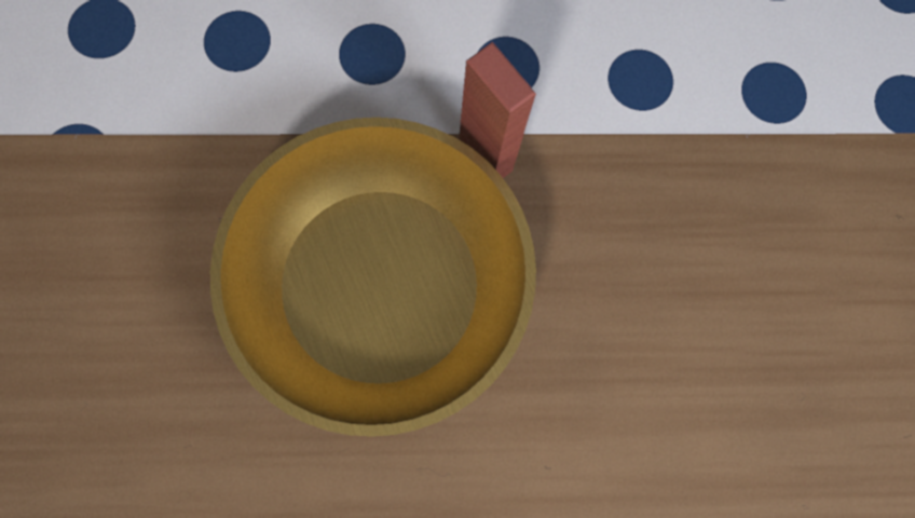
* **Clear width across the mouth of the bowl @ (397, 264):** 4 inches
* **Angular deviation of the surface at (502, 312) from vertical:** 31 degrees
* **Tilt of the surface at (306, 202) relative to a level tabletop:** 49 degrees
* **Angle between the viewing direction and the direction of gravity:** 12 degrees
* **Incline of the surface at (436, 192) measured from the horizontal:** 49 degrees
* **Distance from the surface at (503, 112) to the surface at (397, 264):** 3 inches
